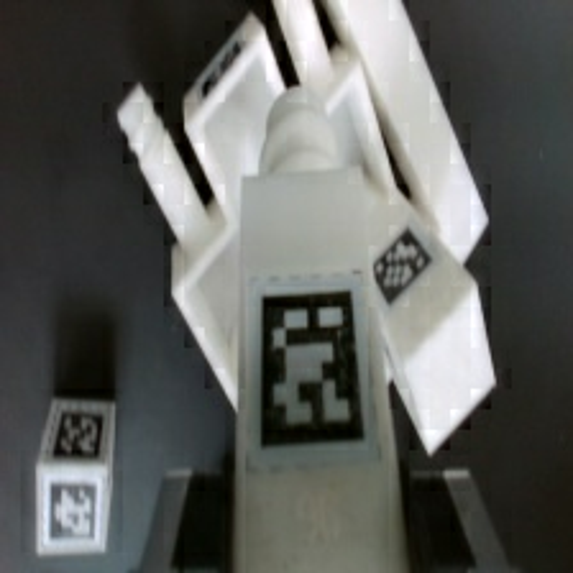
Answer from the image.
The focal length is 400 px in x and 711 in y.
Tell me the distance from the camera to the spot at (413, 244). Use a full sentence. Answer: The depth of the spot at (413, 244) is 17.0 cm.
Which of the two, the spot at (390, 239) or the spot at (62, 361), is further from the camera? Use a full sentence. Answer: Checking the spot at (390, 239) against the spot at (62, 361), the farther from the camera turns out to be the spot at (62, 361).
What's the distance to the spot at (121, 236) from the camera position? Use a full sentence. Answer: Judging by eye, the spot at (121, 236) is 19.8 cm from the camera.
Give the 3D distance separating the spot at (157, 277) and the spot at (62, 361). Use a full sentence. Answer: The vector from the spot at (157, 277) to the spot at (62, 361) has a length of 5.3 cm.
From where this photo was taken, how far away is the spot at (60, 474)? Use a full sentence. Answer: From the viewpoint of this photo, the spot at (60, 474) is 18.8 cm away.
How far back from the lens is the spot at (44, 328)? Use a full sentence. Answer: The camera is separated from the spot at (44, 328) by 20.0 cm.
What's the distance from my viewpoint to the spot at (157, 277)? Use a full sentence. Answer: The camera is separated from the spot at (157, 277) by 20.8 cm.
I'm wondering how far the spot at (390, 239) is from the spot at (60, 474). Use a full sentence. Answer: Taking depth into account, the spot at (60, 474) and the spot at (390, 239) are 16.3 cm apart.
